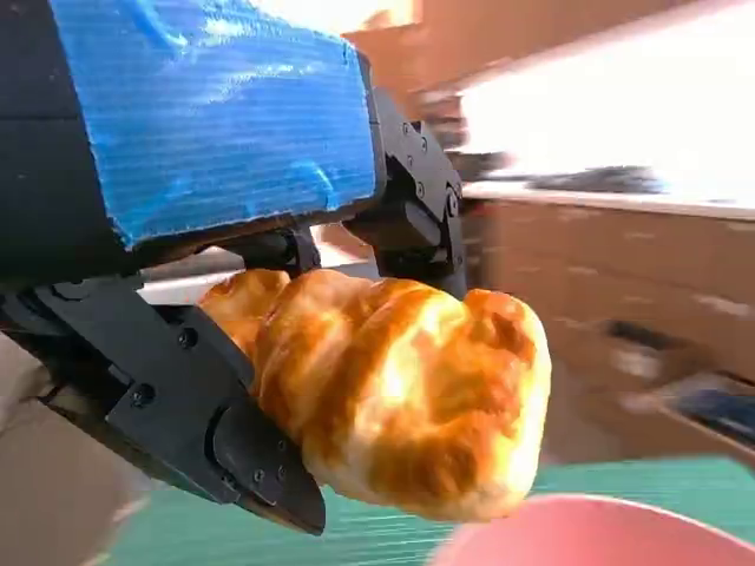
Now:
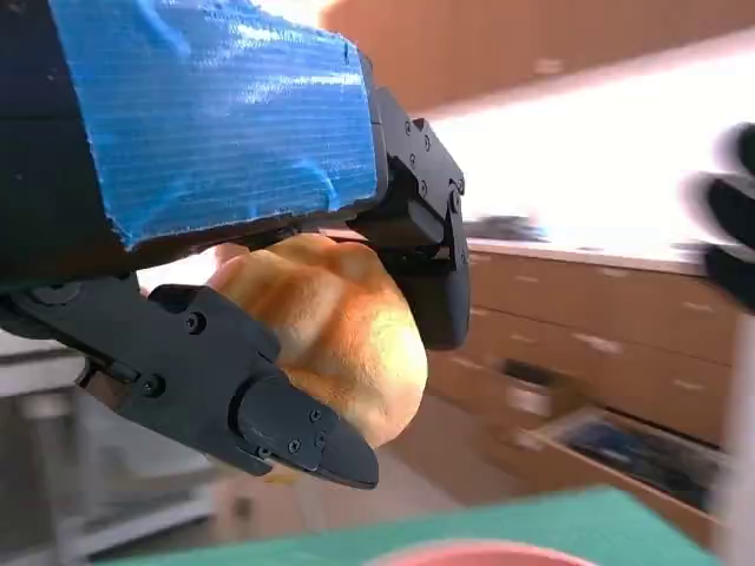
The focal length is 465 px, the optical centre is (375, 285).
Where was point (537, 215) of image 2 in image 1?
[655, 165]
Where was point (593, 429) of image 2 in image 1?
[711, 396]
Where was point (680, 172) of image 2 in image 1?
out of view
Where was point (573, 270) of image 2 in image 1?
[696, 226]
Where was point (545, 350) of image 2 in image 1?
[658, 312]
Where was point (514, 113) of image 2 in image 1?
[633, 51]
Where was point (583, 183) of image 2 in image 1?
[714, 126]
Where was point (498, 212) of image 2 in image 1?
[609, 164]
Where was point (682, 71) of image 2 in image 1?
out of view
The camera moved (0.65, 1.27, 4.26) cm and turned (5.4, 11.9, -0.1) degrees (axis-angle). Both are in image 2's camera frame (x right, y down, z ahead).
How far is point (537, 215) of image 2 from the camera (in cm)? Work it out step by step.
In image 1: (655, 165)
Lens distortion: small
Without the rotation = (655, 165) rotated by (-5.4, -11.9, 0.1) degrees = (533, 220)
Shift in y = 220 − 215 = 5 px, too small to triangulate
Depth ≈ 190.8 cm
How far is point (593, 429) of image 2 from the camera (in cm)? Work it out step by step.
In image 1: (711, 396)
Lens distortion: small
Without the rotation = (711, 396) rotated by (-5.4, -11.9, 0.1) degrees = (588, 428)
Shift in x = 588 − 593 = -5 px, too small to triangulate
Depth ≈ 140.8 cm
